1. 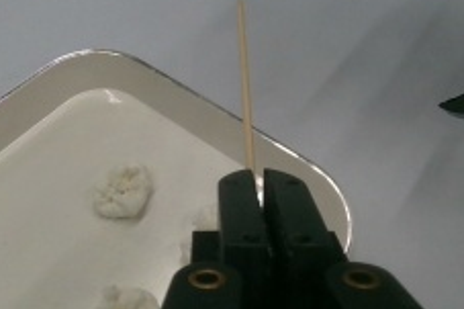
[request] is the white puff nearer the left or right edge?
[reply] left
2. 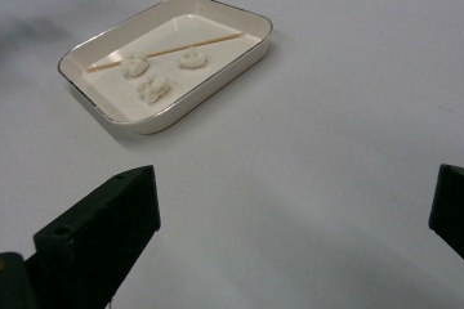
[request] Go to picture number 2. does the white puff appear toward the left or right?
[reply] left
